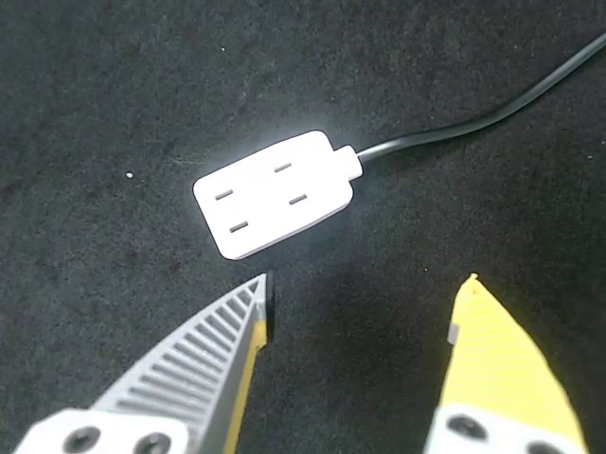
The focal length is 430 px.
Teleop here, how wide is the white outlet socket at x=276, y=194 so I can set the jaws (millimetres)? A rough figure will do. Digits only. 31
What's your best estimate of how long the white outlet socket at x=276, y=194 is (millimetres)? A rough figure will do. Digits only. 57
